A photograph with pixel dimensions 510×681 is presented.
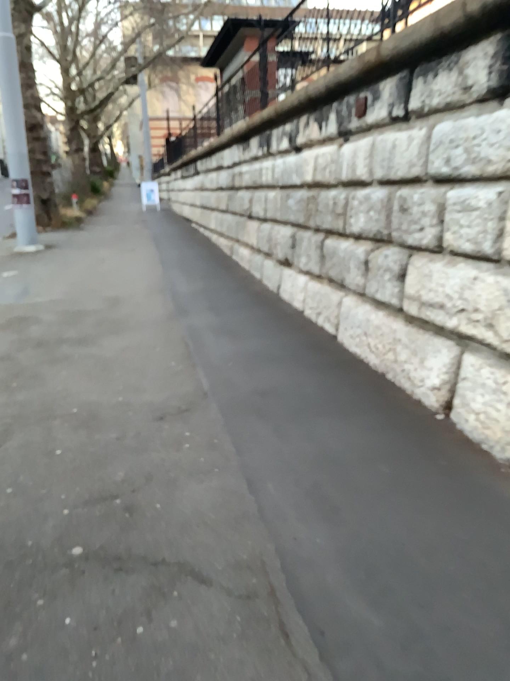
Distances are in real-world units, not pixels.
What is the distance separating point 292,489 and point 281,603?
2.42 ft

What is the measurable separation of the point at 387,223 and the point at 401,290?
22.7 inches

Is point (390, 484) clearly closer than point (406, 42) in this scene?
Yes

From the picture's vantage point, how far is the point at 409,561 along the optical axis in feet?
7.21

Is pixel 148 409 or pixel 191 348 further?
pixel 191 348

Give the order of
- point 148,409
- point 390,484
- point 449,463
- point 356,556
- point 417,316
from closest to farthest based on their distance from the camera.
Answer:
point 356,556 → point 390,484 → point 449,463 → point 148,409 → point 417,316

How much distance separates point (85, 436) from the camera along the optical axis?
11.0 ft

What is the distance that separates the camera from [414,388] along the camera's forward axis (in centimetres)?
386

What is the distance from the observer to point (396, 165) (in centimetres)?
429

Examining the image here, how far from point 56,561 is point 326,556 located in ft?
3.52

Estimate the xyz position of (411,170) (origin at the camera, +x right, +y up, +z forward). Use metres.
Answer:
(1.11, 1.15, 4.03)

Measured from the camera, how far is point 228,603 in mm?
2020

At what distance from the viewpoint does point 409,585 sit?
2076 millimetres

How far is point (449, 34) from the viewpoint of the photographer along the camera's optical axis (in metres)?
3.52

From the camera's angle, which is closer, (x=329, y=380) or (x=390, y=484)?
(x=390, y=484)

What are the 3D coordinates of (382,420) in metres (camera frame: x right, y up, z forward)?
(0.78, -0.53, 3.46)

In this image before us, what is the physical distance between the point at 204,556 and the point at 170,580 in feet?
0.59

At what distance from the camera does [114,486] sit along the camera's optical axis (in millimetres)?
2777

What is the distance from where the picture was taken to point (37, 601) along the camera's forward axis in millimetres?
2076

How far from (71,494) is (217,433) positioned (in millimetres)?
906

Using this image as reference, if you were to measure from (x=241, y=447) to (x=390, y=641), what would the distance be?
4.74ft

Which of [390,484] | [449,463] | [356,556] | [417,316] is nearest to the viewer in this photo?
[356,556]

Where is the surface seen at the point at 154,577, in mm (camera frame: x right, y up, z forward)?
(-377, -922, 2162)
